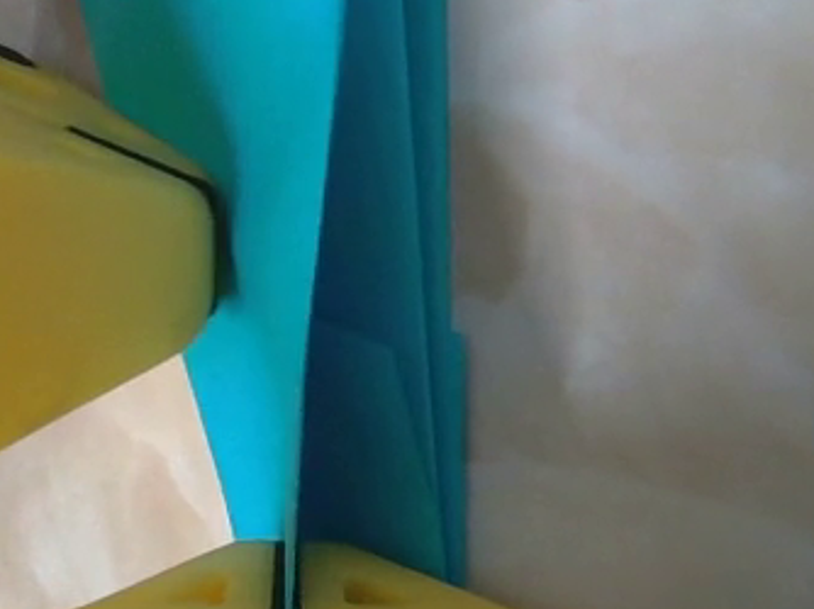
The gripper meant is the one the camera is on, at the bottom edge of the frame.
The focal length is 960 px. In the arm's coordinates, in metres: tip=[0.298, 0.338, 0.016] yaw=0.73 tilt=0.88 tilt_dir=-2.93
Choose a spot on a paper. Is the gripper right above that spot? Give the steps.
Paper: at (347, 264)
Where the gripper would land: (332, 572)
Offset right in the image ≈ 0.008 m
Offset up in the image ≈ 0.033 m
Image right, in the arm's axes = (cos(yaw), sin(yaw)) = (cos(0.73), sin(0.73)) = (0.745, 0.667)
Image up, in the arm's axes = (-sin(yaw), cos(yaw)) = (-0.667, 0.745)
Move = offset right · image right + offset up · image up = 0.008 · (0.745, 0.667) + 0.033 · (-0.667, 0.745) = (-0.016, 0.030) m
New position = tip + move = (0.298, 0.338) + (-0.016, 0.030) = (0.282, 0.368) m
Length of the move = √((-0.016)² + 0.030²) = 0.034 m
Lined up (within 0.02 m)? 0.034 ≥ 0.02, so no
